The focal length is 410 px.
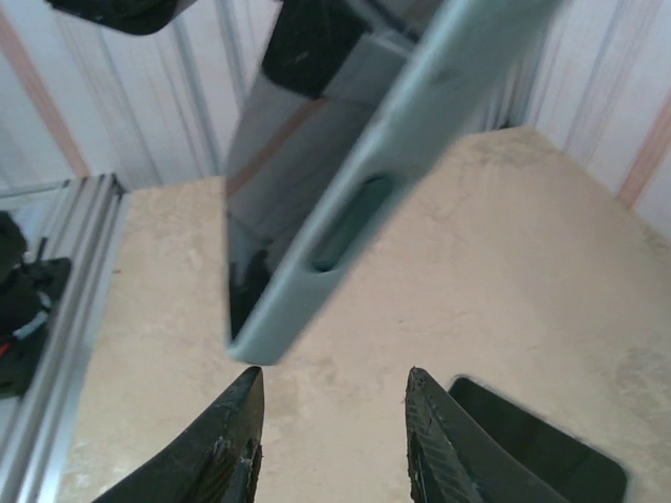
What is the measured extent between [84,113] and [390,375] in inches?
24.10

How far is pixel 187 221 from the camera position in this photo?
608 millimetres

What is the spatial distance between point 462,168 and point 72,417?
608 millimetres

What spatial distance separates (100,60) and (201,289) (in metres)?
0.386

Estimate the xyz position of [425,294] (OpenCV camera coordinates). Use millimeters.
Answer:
(107, 53, 479)

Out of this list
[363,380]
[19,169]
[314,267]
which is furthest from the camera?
[19,169]

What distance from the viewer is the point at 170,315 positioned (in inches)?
18.93

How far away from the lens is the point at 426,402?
0.079 meters

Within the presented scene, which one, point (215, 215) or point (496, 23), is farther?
point (215, 215)

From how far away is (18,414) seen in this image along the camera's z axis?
405 mm

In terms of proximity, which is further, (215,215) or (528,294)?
(215,215)

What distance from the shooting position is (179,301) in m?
0.496

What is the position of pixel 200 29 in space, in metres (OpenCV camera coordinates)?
(-0.194, -0.321, 0.600)

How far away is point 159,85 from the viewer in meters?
0.641

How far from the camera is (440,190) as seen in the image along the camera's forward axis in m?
0.624

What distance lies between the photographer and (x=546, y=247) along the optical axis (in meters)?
0.521

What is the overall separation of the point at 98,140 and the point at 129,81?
4.82 inches

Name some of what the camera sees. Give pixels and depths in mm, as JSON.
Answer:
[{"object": "case", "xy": [346, 189], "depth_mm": 55}]
